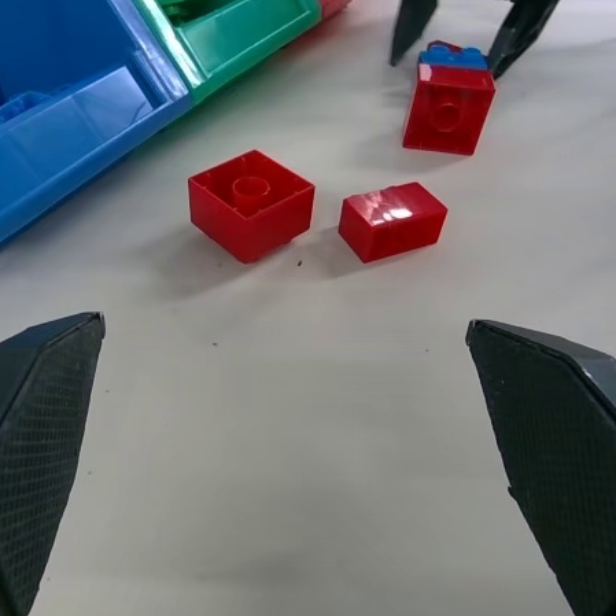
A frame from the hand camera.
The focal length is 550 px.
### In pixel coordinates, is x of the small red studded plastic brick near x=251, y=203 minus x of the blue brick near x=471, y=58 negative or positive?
negative

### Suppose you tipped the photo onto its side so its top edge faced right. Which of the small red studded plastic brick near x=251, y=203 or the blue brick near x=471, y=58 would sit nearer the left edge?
the small red studded plastic brick

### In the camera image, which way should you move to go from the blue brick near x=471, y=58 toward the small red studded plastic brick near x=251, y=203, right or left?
left

